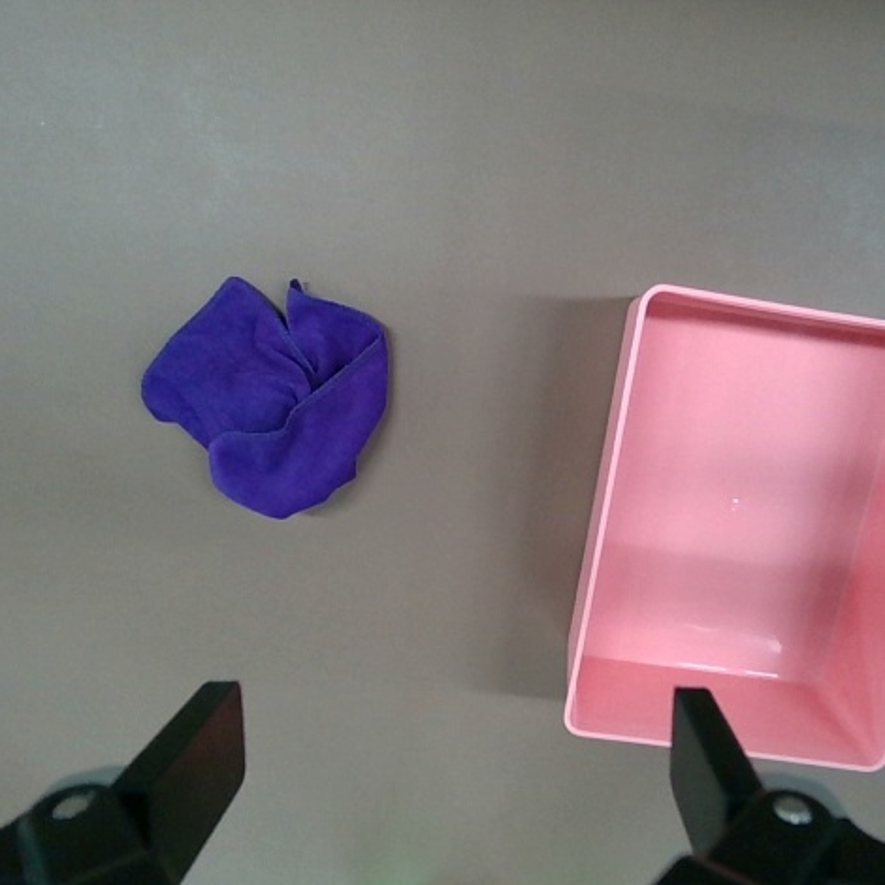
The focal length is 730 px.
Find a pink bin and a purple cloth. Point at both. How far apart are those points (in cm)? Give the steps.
Pink bin: at (795, 447), depth ≈ 58.1 cm
Purple cloth: at (279, 396), depth ≈ 54.5 cm
Offset across the image ≈ 40.2 cm
Depth offset = 58.1 - 54.5 = 3.6 cm
Total distance = sqrt(offset across the image^2 + depth offset^2) = sqrt(40.2^2 + 3.6^2) = 40.4 cm
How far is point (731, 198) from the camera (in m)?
0.543
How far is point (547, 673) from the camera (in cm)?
62.6
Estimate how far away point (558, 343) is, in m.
0.565
